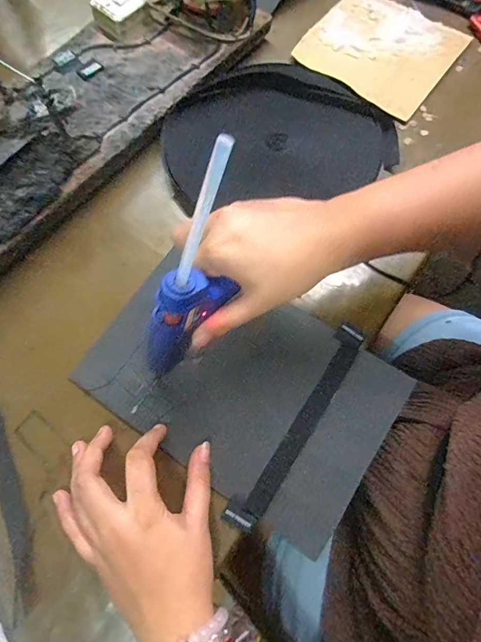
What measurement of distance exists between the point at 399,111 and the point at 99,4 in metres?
0.345

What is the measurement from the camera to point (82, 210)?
365mm

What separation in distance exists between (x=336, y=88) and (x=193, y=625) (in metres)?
0.493

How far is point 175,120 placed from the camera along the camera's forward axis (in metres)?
0.391

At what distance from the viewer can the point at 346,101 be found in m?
0.412

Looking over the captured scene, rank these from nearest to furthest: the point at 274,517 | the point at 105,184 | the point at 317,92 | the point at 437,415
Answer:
the point at 274,517 < the point at 437,415 < the point at 105,184 < the point at 317,92

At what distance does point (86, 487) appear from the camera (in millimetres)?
268

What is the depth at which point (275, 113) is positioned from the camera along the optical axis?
0.401 metres

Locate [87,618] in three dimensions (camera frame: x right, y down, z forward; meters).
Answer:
(-0.112, 0.218, 0.285)

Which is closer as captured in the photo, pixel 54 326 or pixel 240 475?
pixel 240 475

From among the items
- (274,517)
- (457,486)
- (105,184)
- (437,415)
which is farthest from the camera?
(105,184)

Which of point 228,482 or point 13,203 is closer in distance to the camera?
point 228,482

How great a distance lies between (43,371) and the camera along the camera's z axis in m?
0.337

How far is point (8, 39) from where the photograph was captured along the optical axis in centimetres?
47.5

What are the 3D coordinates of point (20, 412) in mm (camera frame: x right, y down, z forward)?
(-185, 77, 324)

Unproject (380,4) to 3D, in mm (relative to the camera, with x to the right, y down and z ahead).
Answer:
(176, -396, 479)

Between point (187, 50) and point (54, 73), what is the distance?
0.143 metres

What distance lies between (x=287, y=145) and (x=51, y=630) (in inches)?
17.88

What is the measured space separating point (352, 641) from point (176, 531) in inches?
7.63

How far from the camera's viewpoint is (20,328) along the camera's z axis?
1.108ft

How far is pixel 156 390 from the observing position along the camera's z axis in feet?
1.064

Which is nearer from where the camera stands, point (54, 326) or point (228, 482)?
point (228, 482)

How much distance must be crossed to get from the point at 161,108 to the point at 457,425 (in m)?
0.395
